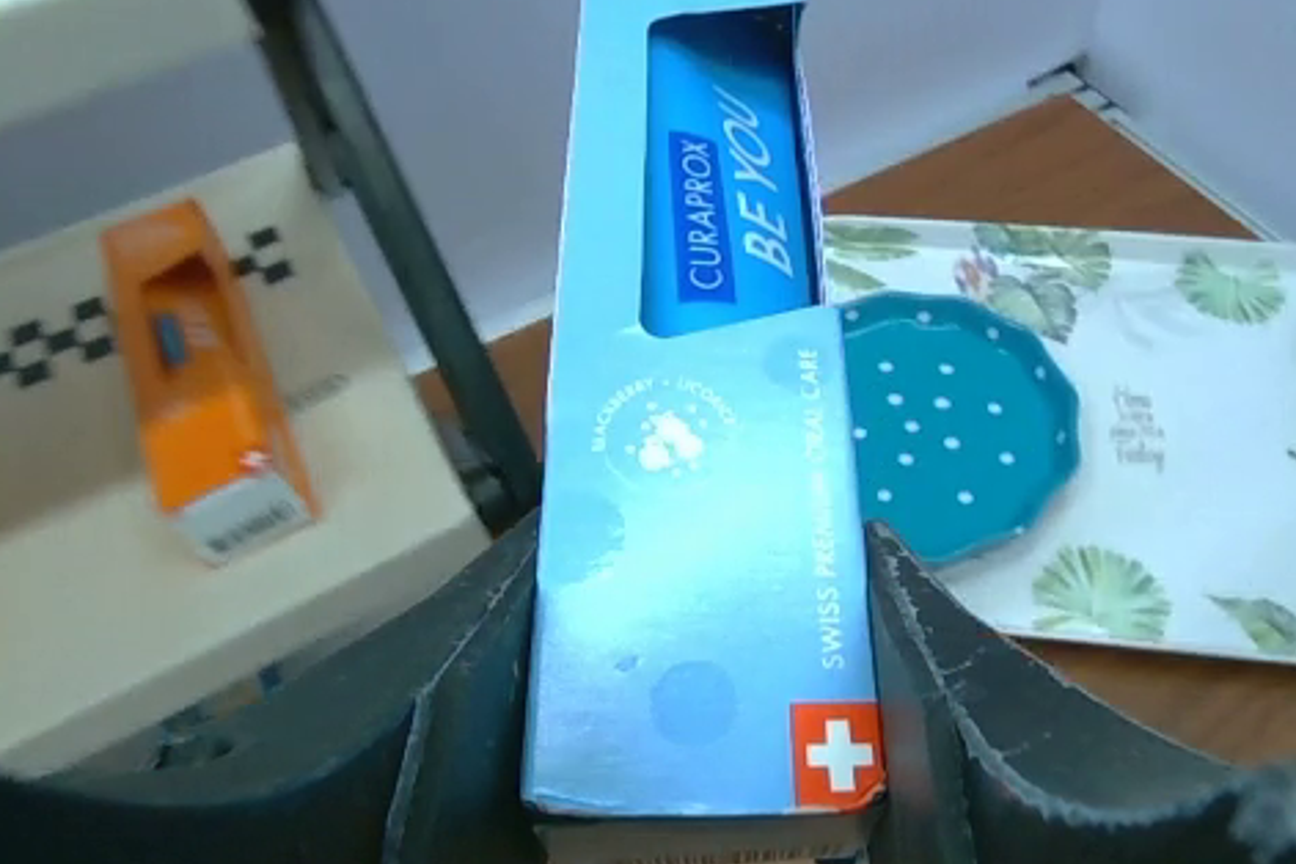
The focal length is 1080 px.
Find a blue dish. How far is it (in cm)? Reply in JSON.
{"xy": [967, 414], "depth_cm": 63.5}
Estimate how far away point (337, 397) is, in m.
0.392
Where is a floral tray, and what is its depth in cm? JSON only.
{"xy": [1247, 515], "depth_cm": 59.5}
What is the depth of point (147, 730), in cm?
33.5
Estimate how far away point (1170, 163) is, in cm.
81.1
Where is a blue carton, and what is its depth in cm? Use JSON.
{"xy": [705, 708], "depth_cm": 10.9}
